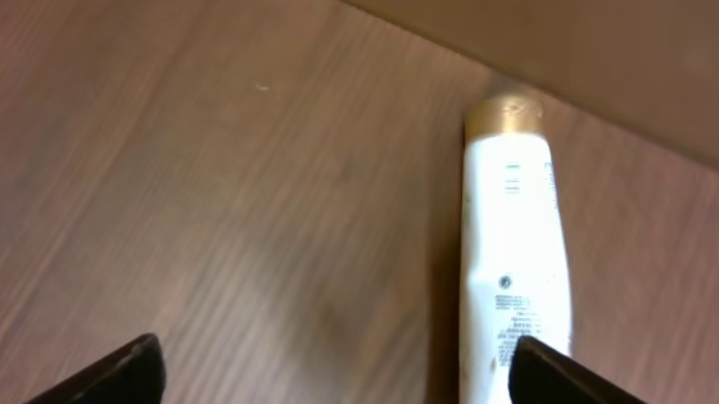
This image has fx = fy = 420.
### Does the point at 175,141 sit beyond the 6 in mark from the camera?
Yes

### Could you estimate how far the point at 175,221 is from the camera?
Approximately 10 in.

### How far is the point at 266,17 from me, looking through this camera?
12 in.

